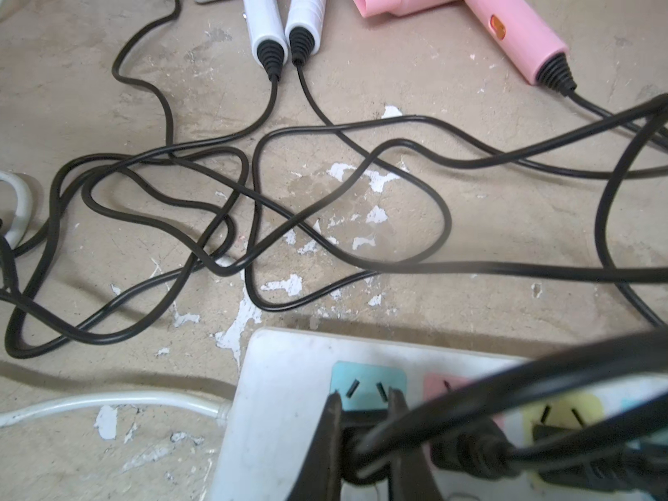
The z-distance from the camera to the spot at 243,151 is 9.5 in.
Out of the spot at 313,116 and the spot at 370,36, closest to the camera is the spot at 313,116.
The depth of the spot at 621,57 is 9.8 in.
